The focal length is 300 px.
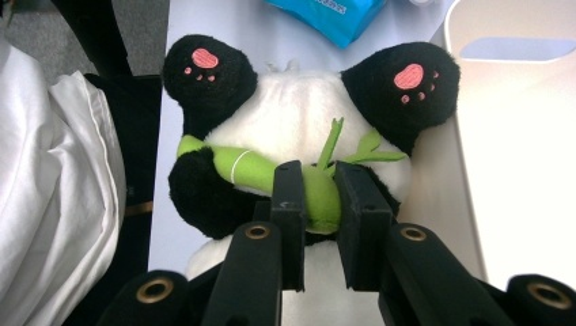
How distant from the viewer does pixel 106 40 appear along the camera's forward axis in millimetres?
458

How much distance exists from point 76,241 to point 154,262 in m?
0.109

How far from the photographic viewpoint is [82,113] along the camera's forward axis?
33.4cm

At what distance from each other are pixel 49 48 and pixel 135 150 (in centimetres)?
107.2

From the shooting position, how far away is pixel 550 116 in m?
0.311

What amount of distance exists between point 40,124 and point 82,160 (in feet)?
0.164

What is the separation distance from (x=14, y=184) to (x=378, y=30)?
0.404 m

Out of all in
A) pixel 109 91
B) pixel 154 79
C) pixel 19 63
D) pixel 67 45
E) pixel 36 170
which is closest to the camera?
pixel 36 170

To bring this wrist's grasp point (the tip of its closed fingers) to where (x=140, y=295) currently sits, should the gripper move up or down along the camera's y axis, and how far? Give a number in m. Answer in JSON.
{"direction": "down", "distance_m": 0.018}

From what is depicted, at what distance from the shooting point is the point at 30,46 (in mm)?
1082

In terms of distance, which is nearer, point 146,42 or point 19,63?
point 19,63

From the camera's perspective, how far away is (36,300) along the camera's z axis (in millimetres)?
288

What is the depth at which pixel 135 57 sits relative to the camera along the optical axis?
1105 mm

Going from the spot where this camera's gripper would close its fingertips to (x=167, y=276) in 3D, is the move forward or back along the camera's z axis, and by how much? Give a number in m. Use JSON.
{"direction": "back", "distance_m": 0.054}

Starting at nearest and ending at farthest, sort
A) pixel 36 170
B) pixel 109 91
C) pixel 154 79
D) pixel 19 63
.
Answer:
pixel 36 170 → pixel 19 63 → pixel 109 91 → pixel 154 79

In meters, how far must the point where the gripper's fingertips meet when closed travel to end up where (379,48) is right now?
0.281

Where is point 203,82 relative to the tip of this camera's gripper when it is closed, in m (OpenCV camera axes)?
(-0.049, -0.045, 0.028)

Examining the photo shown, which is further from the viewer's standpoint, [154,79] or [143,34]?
[143,34]

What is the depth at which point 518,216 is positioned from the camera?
10.80 inches

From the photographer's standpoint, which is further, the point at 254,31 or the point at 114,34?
the point at 114,34

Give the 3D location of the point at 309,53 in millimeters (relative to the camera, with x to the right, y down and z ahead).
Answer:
(23, -123, 331)

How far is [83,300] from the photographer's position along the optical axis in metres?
0.322

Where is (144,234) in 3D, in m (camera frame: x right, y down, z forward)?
(-0.176, 0.087, 0.361)

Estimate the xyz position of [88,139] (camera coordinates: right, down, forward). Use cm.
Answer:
(-22.1, -2.7, 32.6)

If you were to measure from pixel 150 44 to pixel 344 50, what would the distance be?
3.410ft

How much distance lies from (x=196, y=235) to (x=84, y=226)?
13.3 cm

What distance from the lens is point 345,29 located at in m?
0.304
